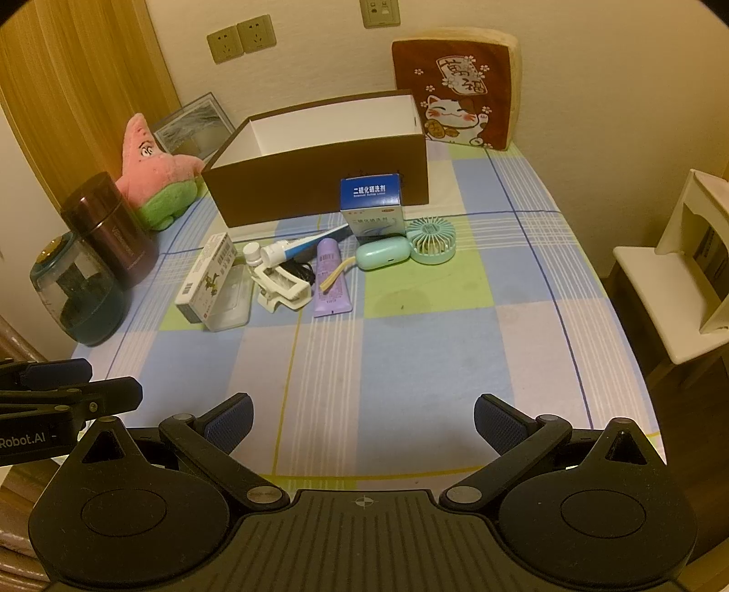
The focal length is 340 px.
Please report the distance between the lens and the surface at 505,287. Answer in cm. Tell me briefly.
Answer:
About 38 cm.
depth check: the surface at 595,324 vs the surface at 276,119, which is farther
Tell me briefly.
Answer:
The surface at 276,119, by depth.
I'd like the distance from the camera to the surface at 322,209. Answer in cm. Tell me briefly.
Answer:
About 51 cm.
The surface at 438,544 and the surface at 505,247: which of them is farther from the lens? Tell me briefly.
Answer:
The surface at 505,247 is the more distant one.
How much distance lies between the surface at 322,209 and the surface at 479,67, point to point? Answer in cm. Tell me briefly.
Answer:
It comes to 38 cm.
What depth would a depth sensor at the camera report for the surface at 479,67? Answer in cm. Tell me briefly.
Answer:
Close to 45 cm.
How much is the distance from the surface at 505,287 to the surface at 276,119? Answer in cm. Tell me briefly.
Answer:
Close to 55 cm.
